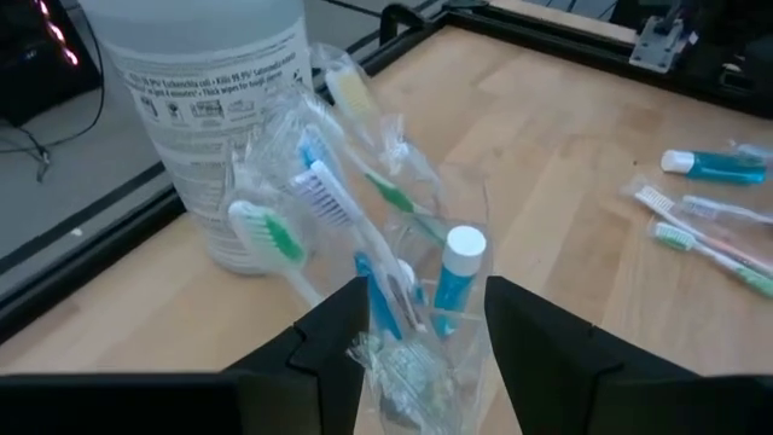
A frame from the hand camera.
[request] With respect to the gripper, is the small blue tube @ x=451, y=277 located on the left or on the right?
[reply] right
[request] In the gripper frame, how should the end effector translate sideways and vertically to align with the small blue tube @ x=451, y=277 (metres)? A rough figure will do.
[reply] 0.03 m to the right and 0.05 m down
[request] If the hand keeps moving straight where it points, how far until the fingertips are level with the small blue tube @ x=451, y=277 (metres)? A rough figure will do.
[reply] about 0.11 m
